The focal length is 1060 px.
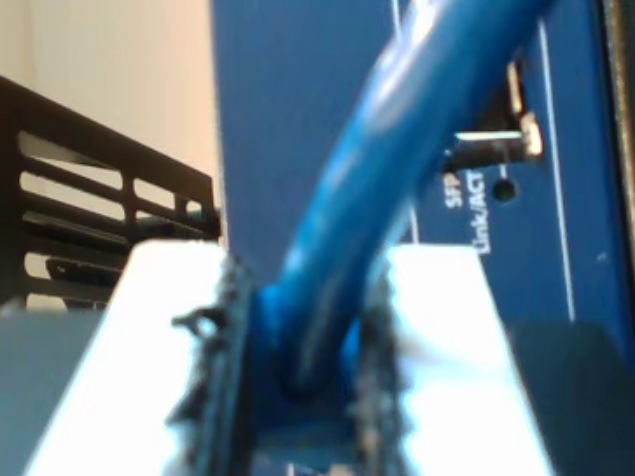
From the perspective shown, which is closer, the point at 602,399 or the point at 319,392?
the point at 602,399

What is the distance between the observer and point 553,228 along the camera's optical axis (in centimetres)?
11.4

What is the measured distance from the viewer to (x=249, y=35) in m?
0.127

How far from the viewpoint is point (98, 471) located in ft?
0.237

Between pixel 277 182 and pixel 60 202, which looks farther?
pixel 60 202

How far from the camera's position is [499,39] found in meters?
0.072

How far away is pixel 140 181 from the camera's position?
52.1cm

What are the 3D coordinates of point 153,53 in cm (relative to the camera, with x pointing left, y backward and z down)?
(46.4, -304.8, -52.1)

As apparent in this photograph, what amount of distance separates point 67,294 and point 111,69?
2796 millimetres

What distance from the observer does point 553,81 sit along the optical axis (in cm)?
11.7

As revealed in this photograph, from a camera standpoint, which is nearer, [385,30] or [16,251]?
[385,30]

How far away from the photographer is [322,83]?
12.4cm

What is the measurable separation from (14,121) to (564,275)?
31.9cm

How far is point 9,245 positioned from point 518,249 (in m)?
0.296

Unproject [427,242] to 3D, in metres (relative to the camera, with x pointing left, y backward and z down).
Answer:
(-0.012, -0.118, 0.000)

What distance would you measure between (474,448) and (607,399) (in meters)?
0.013

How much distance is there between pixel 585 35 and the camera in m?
0.117
